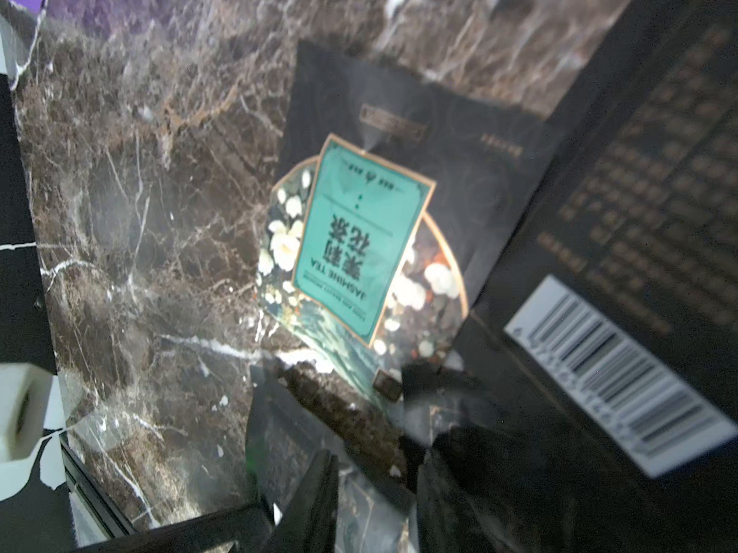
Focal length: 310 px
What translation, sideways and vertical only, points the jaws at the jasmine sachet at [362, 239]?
Left by 4 mm / up by 58 mm
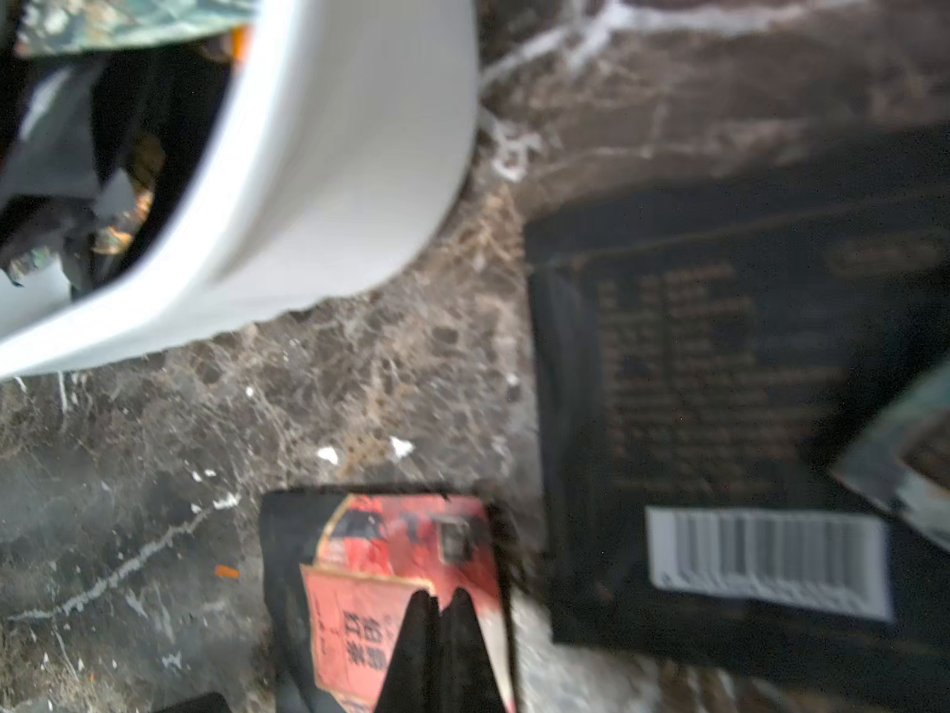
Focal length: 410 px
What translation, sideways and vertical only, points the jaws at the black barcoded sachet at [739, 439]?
Right by 55 mm / up by 44 mm
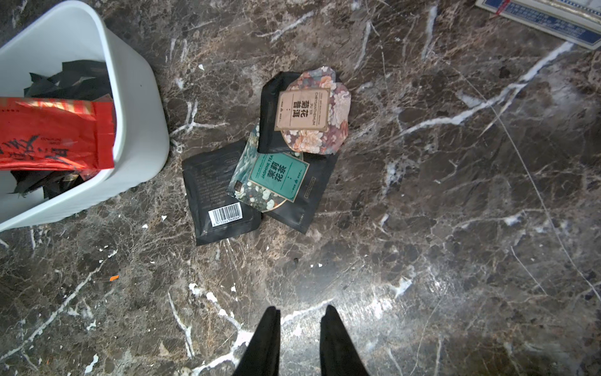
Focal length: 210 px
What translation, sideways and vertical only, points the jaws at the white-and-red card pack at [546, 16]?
Right by 185 mm / up by 128 mm
